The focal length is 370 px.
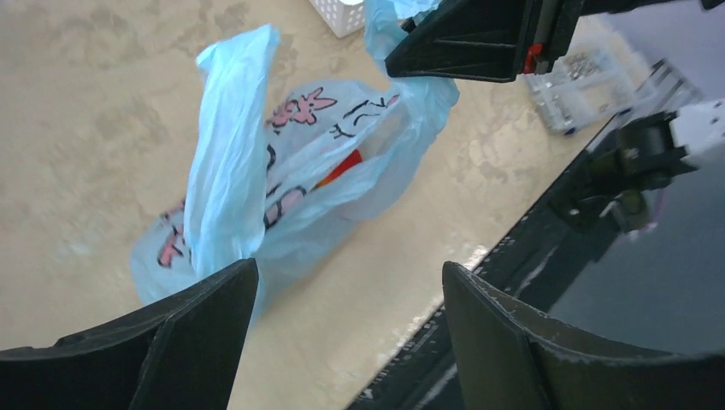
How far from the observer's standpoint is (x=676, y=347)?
52.5 centimetres

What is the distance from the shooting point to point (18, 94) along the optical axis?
46.0cm

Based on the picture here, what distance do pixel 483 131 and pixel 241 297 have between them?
515mm

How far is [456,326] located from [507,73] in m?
0.168

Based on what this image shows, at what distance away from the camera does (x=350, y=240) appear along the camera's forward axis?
0.489 metres

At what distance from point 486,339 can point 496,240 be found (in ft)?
1.505

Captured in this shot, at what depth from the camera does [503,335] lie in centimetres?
8.4

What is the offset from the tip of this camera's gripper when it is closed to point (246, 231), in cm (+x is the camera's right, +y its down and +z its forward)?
(-5.8, -1.1, 5.1)

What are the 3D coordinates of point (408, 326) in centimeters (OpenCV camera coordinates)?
(5.2, 15.4, 47.6)

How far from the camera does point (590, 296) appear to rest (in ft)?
1.712

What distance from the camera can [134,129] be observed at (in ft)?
1.559

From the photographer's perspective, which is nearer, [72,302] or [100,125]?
[72,302]

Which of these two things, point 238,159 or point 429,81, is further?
point 429,81

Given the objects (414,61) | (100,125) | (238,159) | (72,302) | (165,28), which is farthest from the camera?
(165,28)

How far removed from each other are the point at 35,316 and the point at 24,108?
0.260m

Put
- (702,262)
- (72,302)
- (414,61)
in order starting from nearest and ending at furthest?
(414,61)
(72,302)
(702,262)

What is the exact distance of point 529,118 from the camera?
59.0 cm

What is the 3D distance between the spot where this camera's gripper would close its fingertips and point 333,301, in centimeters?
33.5

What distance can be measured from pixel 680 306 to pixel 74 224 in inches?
32.85

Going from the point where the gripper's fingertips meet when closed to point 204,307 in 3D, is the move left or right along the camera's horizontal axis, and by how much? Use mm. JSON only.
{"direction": "left", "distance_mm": 37}

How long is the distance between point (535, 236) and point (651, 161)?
16.8 cm

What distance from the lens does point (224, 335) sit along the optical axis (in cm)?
11.3

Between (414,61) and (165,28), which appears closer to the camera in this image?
(414,61)

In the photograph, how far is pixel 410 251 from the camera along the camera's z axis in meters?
0.501

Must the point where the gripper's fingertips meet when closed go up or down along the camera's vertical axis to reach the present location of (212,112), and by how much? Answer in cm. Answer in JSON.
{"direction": "up", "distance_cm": 7.3}

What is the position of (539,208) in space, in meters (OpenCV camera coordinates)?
(0.256, 0.001, 0.548)

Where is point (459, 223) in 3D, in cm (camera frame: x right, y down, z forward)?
(13.0, 2.2, 52.4)
